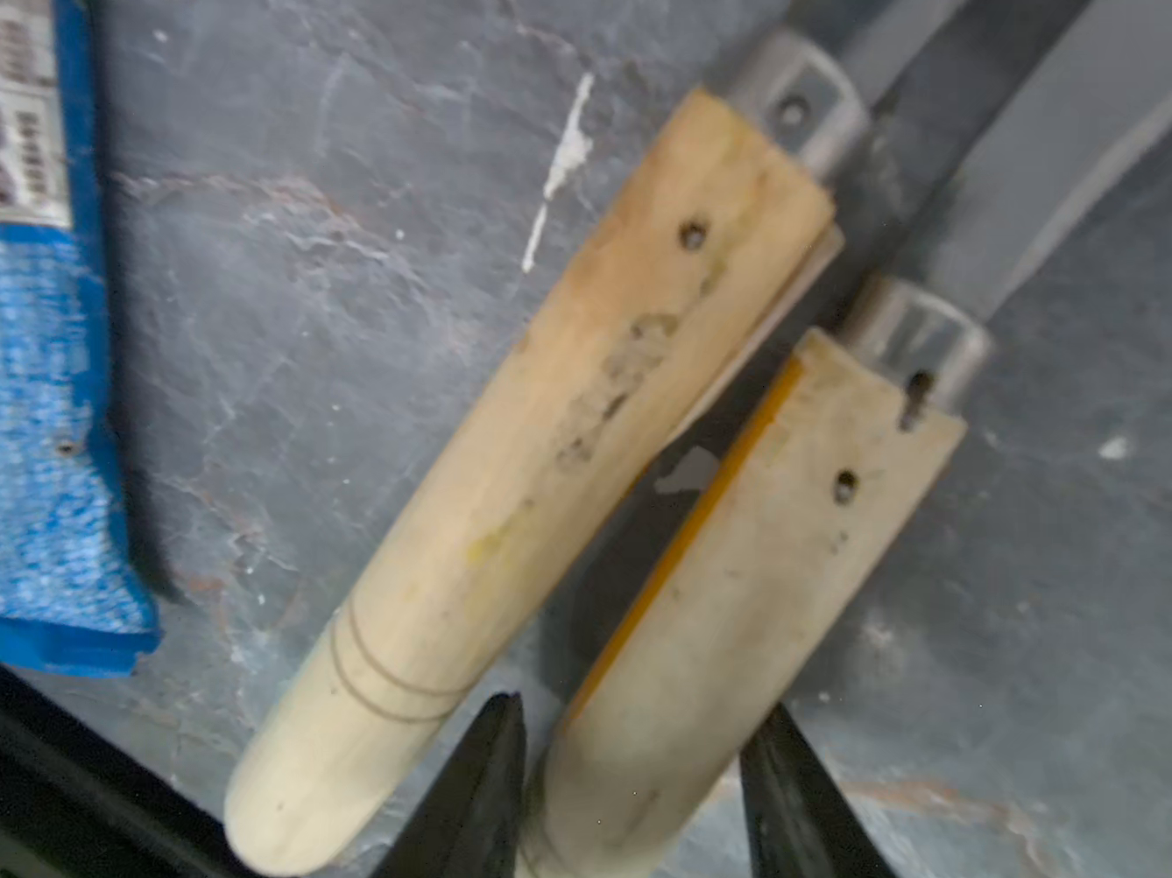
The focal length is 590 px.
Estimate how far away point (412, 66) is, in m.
0.08
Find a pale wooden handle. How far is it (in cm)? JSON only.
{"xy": [664, 292], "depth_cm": 6.2}
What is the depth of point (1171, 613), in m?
0.08
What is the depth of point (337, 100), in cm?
8.3
